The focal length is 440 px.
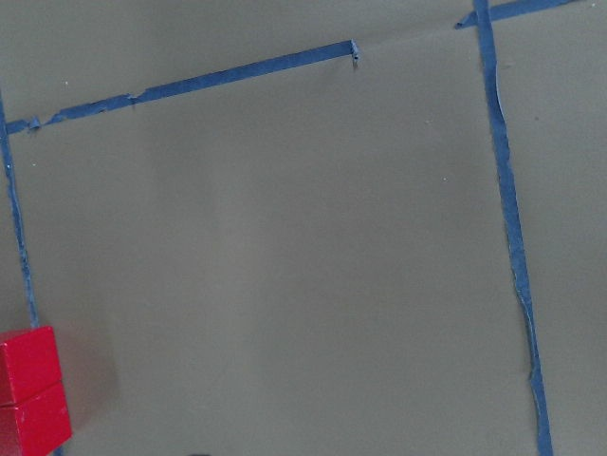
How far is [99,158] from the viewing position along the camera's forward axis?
364 mm

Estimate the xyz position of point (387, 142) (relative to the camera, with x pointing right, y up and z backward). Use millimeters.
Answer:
(61, 61, -321)

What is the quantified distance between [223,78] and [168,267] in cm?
15.7

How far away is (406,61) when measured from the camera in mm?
316

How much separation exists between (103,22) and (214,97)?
116 mm

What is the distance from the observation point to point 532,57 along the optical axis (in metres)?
0.300

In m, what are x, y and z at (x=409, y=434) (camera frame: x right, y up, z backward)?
(0.078, -0.156, -0.329)

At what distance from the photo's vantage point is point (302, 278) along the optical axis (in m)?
0.338

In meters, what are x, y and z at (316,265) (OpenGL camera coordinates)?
(0.009, -0.030, -0.335)

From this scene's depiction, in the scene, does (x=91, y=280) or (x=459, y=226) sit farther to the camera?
(x=91, y=280)

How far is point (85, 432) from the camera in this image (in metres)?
0.379

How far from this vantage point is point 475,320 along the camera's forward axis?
316 millimetres

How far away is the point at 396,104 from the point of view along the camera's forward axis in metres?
0.318

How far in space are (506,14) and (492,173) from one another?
10.9 centimetres

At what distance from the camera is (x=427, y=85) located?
1.030 ft

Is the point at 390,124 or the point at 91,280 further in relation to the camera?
the point at 91,280

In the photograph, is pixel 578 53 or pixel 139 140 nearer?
pixel 578 53

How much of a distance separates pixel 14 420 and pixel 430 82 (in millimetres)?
400

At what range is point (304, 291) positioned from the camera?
33.8cm

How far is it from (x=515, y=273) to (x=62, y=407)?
1.254ft
